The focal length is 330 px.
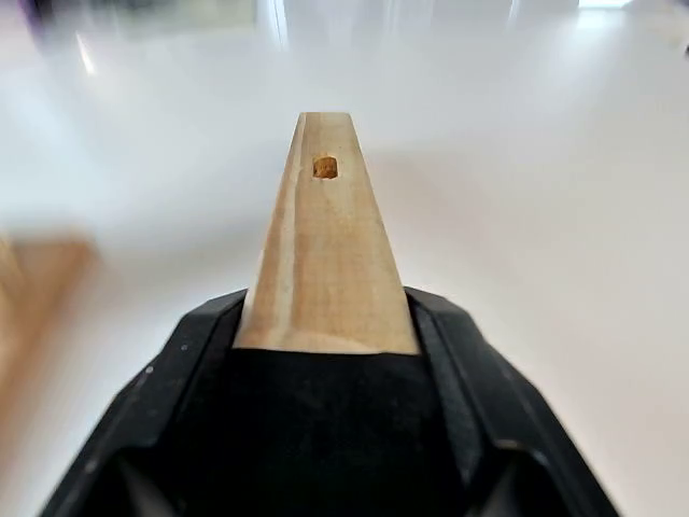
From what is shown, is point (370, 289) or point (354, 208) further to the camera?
point (354, 208)

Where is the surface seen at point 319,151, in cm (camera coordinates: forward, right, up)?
(14.9, -0.8, 5.7)

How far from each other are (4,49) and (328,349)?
795 mm

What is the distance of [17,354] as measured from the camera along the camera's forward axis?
16.8cm

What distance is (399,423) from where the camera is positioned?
0.063 metres

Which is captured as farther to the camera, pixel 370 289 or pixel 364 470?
pixel 370 289

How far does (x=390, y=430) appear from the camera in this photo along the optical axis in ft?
0.205

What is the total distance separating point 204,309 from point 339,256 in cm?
4.0

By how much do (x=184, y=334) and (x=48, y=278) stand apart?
18.8 centimetres

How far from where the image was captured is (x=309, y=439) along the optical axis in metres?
0.061

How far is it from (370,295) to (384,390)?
2.7 cm

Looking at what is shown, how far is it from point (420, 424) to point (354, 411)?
0.013 metres

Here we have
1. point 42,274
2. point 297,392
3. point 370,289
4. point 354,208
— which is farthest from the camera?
point 42,274

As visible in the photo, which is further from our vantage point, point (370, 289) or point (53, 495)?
point (370, 289)

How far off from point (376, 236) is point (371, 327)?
0.123ft

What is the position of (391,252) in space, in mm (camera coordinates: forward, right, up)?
(101, 17, 8)

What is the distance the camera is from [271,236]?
0.105 m

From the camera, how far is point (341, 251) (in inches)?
3.88

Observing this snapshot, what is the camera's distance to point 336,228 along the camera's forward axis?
0.106 meters

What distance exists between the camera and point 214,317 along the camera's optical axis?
76 millimetres

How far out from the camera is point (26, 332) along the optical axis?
0.176 metres

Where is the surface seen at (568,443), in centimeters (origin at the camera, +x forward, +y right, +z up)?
(5.6, 4.0, -2.9)

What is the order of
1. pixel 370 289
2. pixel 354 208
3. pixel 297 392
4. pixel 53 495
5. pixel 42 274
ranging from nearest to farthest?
1. pixel 53 495
2. pixel 297 392
3. pixel 370 289
4. pixel 354 208
5. pixel 42 274
